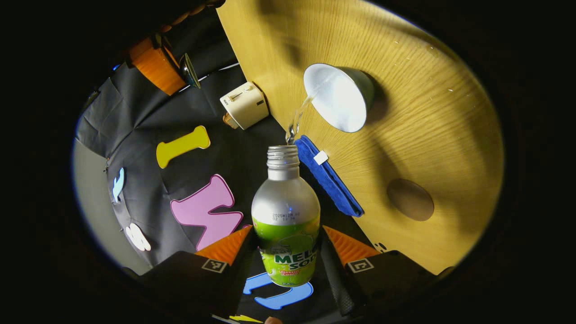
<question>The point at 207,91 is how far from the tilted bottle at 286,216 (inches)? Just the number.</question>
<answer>26.1</answer>
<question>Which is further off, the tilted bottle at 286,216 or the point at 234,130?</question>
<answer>point at 234,130</answer>
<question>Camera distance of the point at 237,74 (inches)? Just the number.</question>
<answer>19.3</answer>
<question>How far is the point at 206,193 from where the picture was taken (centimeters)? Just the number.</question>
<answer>42.6</answer>
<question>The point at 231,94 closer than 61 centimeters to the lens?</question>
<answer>Yes.</answer>
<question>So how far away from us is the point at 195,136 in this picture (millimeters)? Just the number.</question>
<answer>495</answer>
